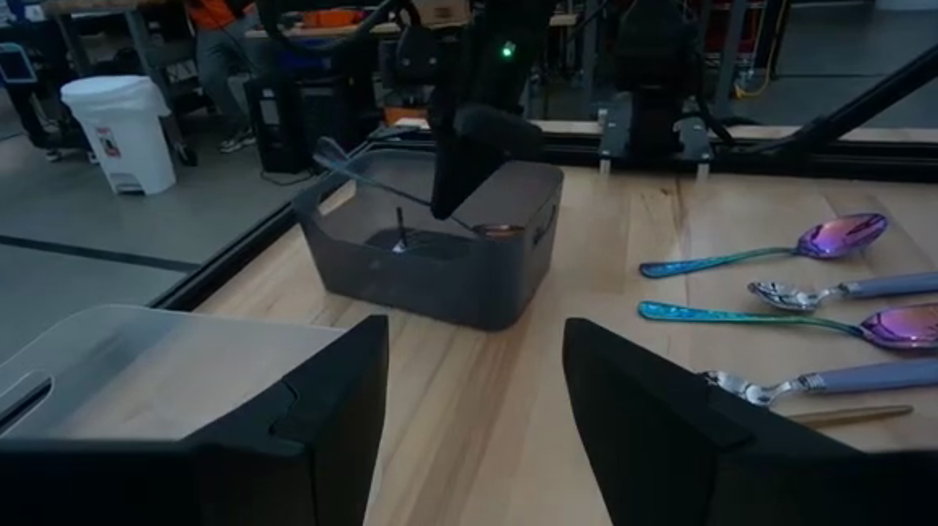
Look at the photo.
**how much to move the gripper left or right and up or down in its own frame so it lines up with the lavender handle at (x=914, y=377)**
0.269 m right and 0.116 m down

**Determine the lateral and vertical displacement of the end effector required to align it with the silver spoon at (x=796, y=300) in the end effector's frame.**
0.247 m right and 0.102 m down

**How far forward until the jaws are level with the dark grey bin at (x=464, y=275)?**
0.245 m

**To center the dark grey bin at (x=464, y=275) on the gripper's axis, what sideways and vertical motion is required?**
0.007 m right and 0.083 m down

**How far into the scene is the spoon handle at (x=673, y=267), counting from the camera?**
0.430 m

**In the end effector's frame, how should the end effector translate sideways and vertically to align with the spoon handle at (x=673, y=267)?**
0.182 m right and 0.101 m down

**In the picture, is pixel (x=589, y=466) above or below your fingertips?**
below

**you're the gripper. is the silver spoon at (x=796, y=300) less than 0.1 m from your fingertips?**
no

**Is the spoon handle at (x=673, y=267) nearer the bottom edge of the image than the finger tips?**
no

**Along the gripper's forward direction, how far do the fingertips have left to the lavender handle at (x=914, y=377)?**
0.167 m

